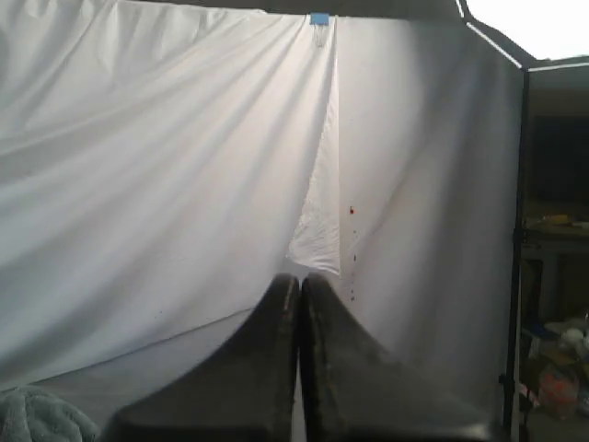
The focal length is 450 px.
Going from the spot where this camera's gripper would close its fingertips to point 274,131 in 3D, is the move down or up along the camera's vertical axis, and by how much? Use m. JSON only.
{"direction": "up", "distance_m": 0.228}

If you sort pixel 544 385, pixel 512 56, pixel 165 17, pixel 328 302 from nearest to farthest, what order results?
1. pixel 328 302
2. pixel 512 56
3. pixel 165 17
4. pixel 544 385

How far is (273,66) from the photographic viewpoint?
4.012 ft

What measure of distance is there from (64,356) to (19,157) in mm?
549

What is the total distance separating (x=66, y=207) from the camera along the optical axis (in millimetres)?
1229

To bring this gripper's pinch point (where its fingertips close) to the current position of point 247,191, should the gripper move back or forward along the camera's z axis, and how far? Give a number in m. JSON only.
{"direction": "forward", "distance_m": 1.120}

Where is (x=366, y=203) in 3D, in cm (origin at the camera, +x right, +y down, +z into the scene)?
(20.3, 0.3, 126.4)

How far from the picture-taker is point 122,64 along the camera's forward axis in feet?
3.98

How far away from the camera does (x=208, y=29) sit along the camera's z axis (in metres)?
1.22

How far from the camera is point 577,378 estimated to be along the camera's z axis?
2.58 m

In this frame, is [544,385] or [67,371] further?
[544,385]

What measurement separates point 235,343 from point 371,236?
121.3cm

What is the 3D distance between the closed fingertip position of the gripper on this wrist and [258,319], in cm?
3.4

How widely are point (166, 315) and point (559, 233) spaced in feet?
10.62

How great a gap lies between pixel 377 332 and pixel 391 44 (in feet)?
2.59

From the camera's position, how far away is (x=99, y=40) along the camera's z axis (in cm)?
119.3

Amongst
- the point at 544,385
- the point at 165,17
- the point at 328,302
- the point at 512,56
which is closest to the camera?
the point at 328,302

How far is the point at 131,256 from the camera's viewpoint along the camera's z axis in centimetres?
124.7

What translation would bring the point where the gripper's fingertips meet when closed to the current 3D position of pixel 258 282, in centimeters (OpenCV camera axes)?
(-10.0, 18.7, 113.7)

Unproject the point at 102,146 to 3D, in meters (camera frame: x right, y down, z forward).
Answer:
(-0.509, -0.149, 1.216)

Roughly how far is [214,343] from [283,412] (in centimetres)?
128.3

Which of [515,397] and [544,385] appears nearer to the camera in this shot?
[515,397]

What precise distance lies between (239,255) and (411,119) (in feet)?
1.99

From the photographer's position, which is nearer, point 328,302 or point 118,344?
point 328,302

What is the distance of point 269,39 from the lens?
4.009ft

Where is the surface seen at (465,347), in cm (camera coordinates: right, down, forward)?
(47.8, 40.4, 127.4)

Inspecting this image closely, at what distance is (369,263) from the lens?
1.27 metres
